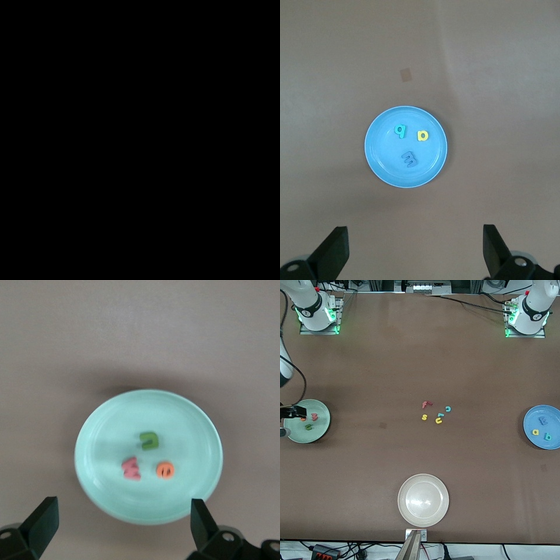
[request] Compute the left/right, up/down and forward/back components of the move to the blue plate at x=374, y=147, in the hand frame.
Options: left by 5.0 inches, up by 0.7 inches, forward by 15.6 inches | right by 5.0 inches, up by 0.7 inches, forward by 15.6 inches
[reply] left by 5.0 inches, up by 0.7 inches, forward by 15.6 inches
